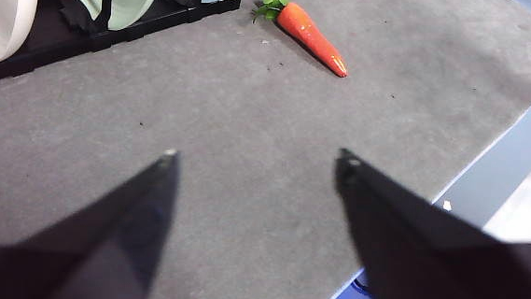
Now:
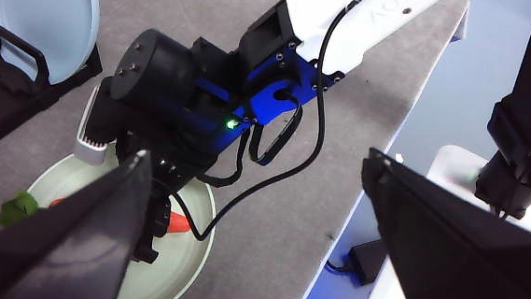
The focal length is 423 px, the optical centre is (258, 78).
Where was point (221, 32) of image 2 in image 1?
[343, 8]
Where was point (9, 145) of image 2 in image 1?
[157, 39]
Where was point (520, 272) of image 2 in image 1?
on the gripper
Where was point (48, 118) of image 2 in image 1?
[190, 29]
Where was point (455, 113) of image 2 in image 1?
[514, 179]
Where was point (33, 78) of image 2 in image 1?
out of view
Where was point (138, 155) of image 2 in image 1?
on the gripper
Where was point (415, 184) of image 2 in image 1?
on the gripper
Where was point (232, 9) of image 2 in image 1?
out of view
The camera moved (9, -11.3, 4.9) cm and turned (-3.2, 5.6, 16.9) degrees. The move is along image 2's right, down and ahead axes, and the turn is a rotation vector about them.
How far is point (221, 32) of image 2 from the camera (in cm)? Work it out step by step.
Match in image 1: (343, 8)
Lens distortion: small
With the camera's turn undone = (343, 8) rotated by (3.2, -5.6, -16.9) degrees = (275, -31)
Shift in y = -31 - 32 = -63 px
Pixels from centre = -31 - 78 = -109 px
Depth = (focal length · move down - pixels from centre · move ahead) / shift = (423 · (-11.3) - (-109) · 4.9) / (-63) = (-4779.9 - (-534.1)) / (-63) = -4245.8 / (-63) = 67.4 cm
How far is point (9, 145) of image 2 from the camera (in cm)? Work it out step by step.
Match in image 1: (157, 39)
Lens distortion: small
With the camera's turn undone = (157, 39) rotated by (3.2, -5.6, -16.9) degrees = (101, 52)
Shift in y = 52 - 145 = -93 px
Pixels from centre = 52 - 78 = -26 px
Depth = (focal length · move down - pixels from centre · move ahead) / shift = (423 · (-11.3) - (-26) · 4.9) / (-93) = (-4779.9 - (-127.4)) / (-93) = -4652.5 / (-93) = 50.0 cm
